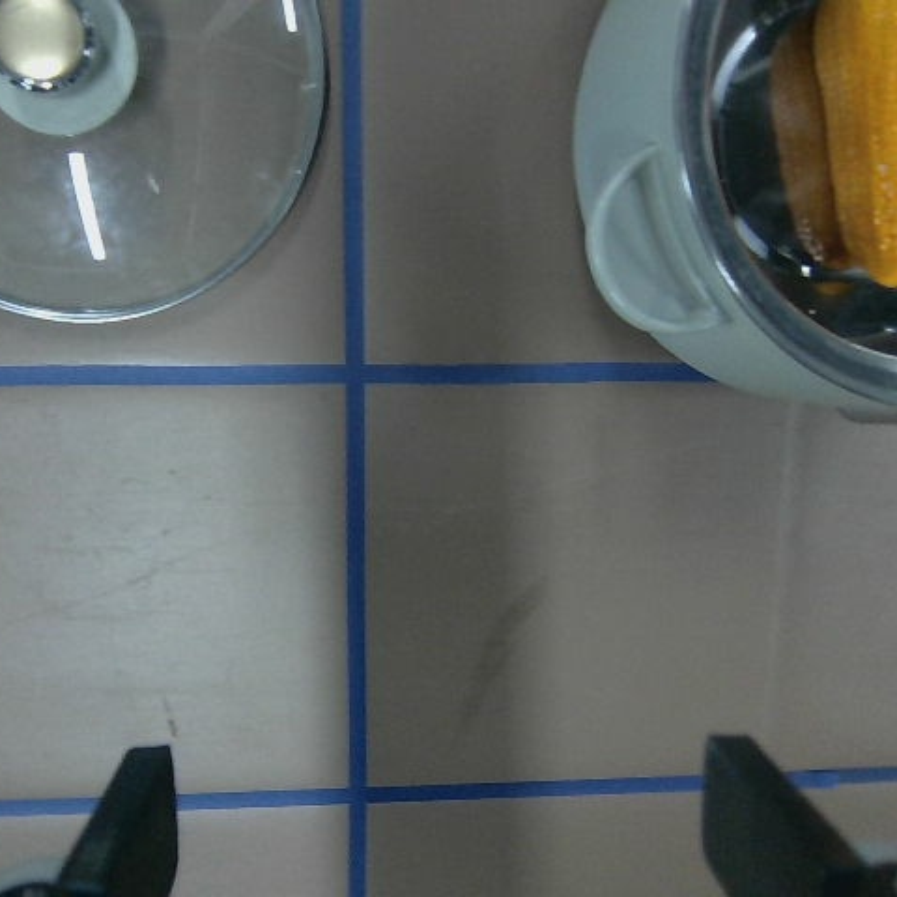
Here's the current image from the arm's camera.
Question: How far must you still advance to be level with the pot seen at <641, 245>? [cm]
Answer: About 19.8 cm.

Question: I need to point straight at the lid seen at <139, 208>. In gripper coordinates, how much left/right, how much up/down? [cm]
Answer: Left 12.5 cm and up 14.9 cm.

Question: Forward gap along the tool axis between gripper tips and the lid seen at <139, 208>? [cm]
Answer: About 28.5 cm.

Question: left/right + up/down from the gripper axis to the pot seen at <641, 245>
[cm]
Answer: Right 9.8 cm and up 12.0 cm.

